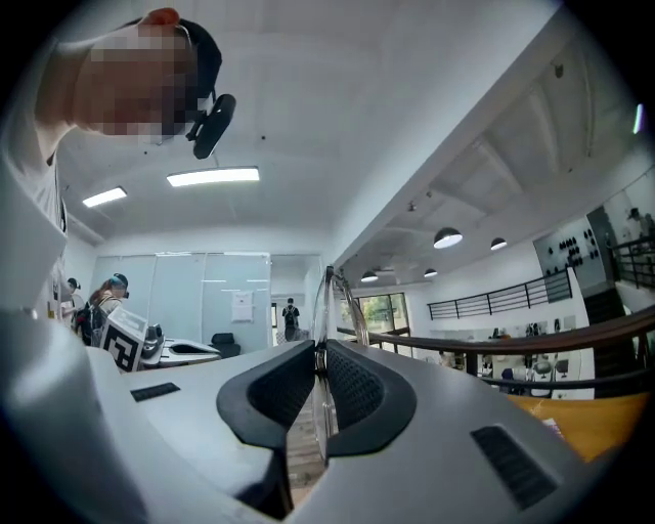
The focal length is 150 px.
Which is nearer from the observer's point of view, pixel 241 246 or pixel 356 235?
pixel 356 235

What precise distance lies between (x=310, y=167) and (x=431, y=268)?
6.311 meters

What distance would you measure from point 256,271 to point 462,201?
5123 millimetres

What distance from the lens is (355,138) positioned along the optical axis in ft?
5.593

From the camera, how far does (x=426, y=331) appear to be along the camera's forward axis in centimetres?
618.6

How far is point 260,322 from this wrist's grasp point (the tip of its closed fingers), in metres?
2.485

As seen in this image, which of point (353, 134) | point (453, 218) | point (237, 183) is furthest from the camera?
point (453, 218)

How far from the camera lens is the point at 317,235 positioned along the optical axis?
9.505 feet

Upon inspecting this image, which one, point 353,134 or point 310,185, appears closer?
point 353,134

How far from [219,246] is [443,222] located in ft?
18.993

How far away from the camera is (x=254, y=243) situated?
2.550 metres

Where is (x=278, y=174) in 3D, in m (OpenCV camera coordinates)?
(-0.823, -1.543, 2.431)

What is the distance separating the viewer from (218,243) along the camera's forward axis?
7.807 ft

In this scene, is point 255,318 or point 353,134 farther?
point 255,318

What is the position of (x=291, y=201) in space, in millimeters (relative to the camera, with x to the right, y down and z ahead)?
(-701, -1240, 2948)

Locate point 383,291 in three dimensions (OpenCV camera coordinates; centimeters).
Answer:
(238.3, 118.5, 618.6)

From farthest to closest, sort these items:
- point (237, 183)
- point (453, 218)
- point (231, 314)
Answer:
point (453, 218) → point (237, 183) → point (231, 314)

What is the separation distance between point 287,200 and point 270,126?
1.403 m

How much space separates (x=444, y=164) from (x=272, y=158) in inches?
92.32

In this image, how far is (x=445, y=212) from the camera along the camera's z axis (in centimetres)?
360.9

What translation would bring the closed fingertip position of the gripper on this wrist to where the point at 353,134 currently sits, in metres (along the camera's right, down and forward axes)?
(0.377, -1.780, 1.613)

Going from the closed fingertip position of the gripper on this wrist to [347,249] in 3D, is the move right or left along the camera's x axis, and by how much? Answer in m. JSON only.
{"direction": "right", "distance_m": 0.314}

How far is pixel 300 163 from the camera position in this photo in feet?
7.448

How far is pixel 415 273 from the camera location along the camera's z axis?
19.912 feet

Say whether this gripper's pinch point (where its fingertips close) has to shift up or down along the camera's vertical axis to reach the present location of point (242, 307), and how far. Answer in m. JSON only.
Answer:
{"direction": "down", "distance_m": 0.644}

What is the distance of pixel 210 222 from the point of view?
2.441 m

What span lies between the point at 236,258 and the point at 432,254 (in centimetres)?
692.1
